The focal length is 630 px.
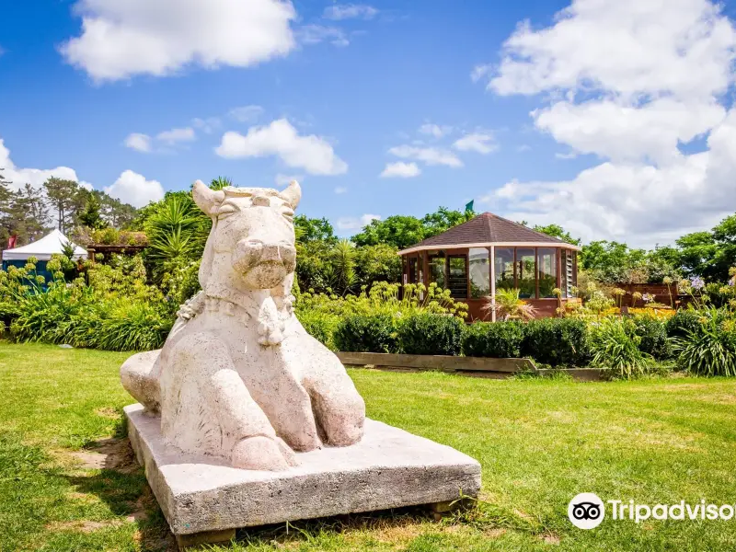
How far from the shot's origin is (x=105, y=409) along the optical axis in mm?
7129

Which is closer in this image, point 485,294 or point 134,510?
point 134,510

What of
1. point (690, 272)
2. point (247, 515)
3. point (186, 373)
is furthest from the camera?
point (690, 272)

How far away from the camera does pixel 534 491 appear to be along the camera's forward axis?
164 inches

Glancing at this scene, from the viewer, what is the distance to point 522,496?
4.06m

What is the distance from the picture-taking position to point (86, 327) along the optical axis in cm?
1366

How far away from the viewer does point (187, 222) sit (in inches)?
730

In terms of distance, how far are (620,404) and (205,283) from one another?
5.39 metres

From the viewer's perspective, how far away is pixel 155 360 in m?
5.03

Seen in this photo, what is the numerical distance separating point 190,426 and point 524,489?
2.22m

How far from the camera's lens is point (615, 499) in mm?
4058

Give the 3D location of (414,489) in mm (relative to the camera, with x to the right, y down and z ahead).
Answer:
(266, 1228, 3607)

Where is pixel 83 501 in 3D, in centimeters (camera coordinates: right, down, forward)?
(-185, 147, 405)

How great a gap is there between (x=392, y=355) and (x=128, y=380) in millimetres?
6297

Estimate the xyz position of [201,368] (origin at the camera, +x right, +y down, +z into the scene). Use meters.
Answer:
(-1.01, 0.56, 3.77)

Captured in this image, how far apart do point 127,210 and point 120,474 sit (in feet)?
202

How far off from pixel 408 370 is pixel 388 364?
41cm

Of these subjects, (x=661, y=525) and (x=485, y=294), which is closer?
(x=661, y=525)

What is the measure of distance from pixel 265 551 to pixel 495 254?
17.2 m

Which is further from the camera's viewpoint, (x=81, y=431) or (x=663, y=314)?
(x=663, y=314)

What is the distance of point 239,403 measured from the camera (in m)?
3.63

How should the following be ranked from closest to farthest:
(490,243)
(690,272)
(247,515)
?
(247,515)
(490,243)
(690,272)

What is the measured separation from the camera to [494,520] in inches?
144
